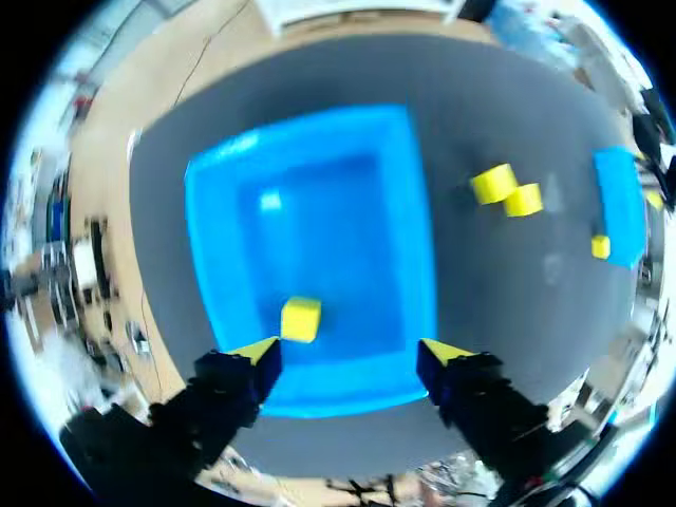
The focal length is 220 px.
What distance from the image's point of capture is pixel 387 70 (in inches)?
7.02

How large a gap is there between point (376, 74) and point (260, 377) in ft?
0.908

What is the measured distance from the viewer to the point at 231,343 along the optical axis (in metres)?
0.161

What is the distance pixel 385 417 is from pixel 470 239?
23.9cm

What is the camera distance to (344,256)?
0.212m

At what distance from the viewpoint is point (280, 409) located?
0.159m

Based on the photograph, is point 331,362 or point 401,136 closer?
point 401,136

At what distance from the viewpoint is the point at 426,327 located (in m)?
0.155

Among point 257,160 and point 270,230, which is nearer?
point 257,160

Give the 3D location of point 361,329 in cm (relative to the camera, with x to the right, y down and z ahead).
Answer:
(1.4, 7.3, 22.3)

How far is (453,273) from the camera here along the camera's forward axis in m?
0.210

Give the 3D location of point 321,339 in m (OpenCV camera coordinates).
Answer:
(-0.028, 0.086, 0.224)

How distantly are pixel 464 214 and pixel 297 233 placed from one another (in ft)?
0.554

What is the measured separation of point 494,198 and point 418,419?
0.287 meters

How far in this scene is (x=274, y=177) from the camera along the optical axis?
201 mm

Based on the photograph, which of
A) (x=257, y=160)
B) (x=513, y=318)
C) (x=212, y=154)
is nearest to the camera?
(x=212, y=154)

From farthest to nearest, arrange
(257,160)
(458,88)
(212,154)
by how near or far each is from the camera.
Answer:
(458,88) → (257,160) → (212,154)

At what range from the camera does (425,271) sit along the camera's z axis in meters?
0.147

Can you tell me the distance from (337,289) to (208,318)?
0.530 feet

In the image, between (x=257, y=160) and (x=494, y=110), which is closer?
(x=257, y=160)

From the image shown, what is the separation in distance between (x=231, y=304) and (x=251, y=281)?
42mm

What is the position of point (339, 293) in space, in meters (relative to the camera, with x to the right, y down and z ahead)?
(-0.009, 0.034, 0.217)

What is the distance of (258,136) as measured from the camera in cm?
13.1
